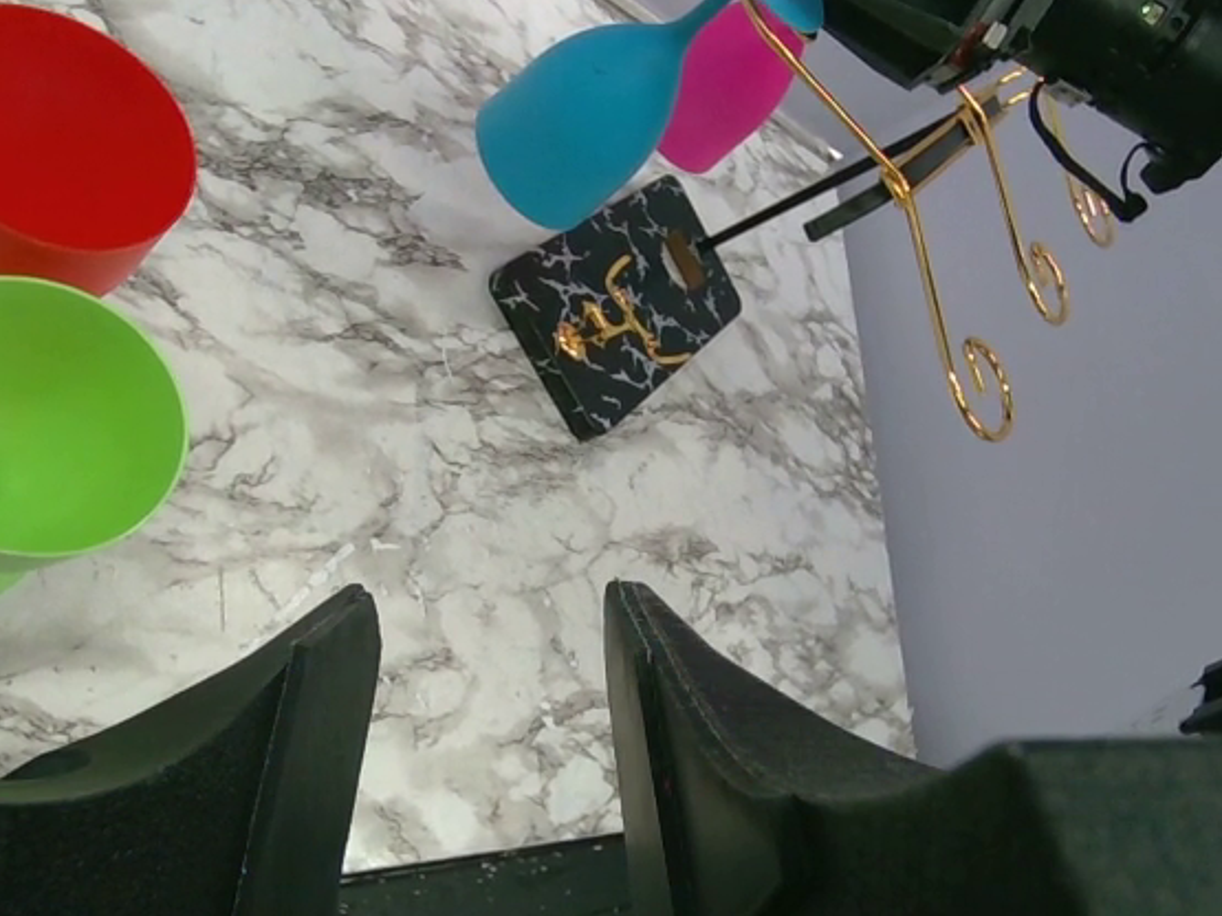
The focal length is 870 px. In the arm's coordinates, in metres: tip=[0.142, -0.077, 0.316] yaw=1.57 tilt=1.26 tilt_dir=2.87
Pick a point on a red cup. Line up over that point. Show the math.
Red cup: at (42, 144)
Where the gripper would land: (62, 691)
Gap right in the picture ≈ -0.059 m
Gap up in the picture ≈ 0.176 m
Picture right, in the arm's axes = (cos(yaw), sin(yaw)) = (cos(1.57), sin(1.57)) = (0.001, 1.000)
Picture up, in the arm's axes = (-sin(yaw), cos(yaw)) = (-1.000, 0.001)
Move = gap right × picture right + gap up × picture up = -0.059 × (0.001, 1.000) + 0.176 × (-1.000, 0.001) = (-0.176, -0.059) m
Target = tip + move = (0.142, -0.077) + (-0.176, -0.059) = (-0.034, -0.136) m
Distance to move = √((-0.176)² + (-0.059)²) = 0.186 m
Lined up to begin with (within 0.02 m)? 0.186 ≥ 0.02, so no
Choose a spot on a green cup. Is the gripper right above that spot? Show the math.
Green cup: at (23, 415)
Where the gripper would land: (62, 691)
Gap right in the picture ≈ -0.046 m
Gap up in the picture ≈ 0.089 m
Picture right, in the arm's axes = (cos(yaw), sin(yaw)) = (cos(1.57), sin(1.57)) = (0.001, 1.000)
Picture up, in the arm's axes = (-sin(yaw), cos(yaw)) = (-1.000, 0.001)
Move = gap right × picture right + gap up × picture up = -0.046 × (0.001, 1.000) + 0.089 × (-1.000, 0.001) = (-0.089, -0.046) m
Target = tip + move = (0.142, -0.077) + (-0.089, -0.046) = (0.053, -0.123) m
Distance to move = √((-0.089)² + (-0.046)²) = 0.100 m
Lined up (within 0.02 m)? 0.100 ≥ 0.02, so no
